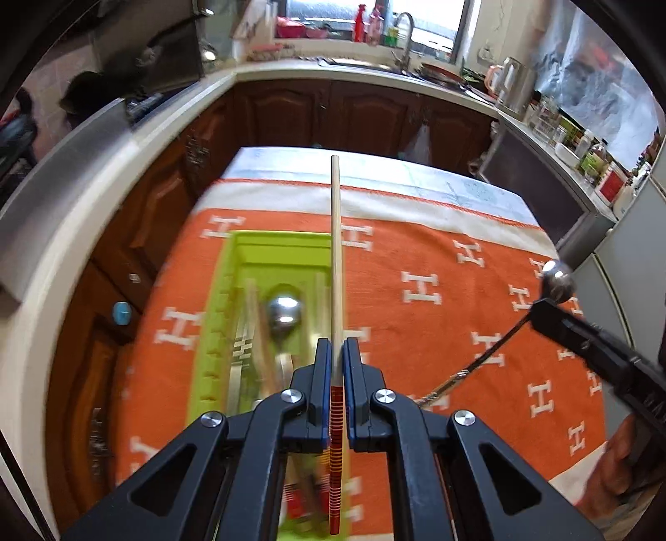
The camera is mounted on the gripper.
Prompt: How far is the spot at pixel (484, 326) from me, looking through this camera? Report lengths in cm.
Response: I'd say 27.4 cm.

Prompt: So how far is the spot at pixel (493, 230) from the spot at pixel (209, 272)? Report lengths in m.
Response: Close to 0.451 m.

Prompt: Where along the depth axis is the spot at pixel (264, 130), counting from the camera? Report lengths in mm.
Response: Looks like 863 mm.

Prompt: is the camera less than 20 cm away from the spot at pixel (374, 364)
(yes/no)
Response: No

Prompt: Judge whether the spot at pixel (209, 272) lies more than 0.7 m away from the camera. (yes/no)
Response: No

